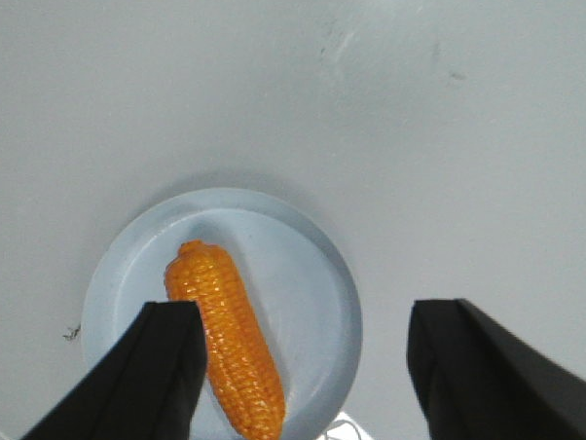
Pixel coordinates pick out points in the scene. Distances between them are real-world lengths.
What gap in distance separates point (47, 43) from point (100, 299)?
18.2 centimetres

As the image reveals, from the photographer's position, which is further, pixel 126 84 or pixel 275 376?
pixel 126 84

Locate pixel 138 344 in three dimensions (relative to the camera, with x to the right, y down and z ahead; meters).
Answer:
(-0.030, 0.024, 0.094)

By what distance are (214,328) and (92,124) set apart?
168 millimetres

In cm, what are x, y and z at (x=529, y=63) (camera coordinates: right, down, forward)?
(15.9, -10.5, 32.2)

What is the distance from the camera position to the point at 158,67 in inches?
13.10

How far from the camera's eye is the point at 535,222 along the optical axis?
1.058 feet

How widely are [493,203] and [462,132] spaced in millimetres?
52

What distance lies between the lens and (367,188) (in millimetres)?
327

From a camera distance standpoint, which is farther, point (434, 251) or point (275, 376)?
point (434, 251)

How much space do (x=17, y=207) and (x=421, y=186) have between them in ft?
0.919

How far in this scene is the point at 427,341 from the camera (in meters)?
0.097

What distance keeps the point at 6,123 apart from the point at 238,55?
16.9cm

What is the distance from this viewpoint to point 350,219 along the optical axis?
0.327 m

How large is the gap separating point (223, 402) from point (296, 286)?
0.085 m

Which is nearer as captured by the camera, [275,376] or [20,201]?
[275,376]

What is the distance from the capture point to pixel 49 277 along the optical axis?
1.099ft

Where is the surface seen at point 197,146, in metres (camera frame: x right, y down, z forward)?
(-0.066, -0.051, 0.332)

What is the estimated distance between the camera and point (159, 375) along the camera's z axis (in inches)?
3.36

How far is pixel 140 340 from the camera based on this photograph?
3.75 inches

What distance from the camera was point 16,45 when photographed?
13.23 inches
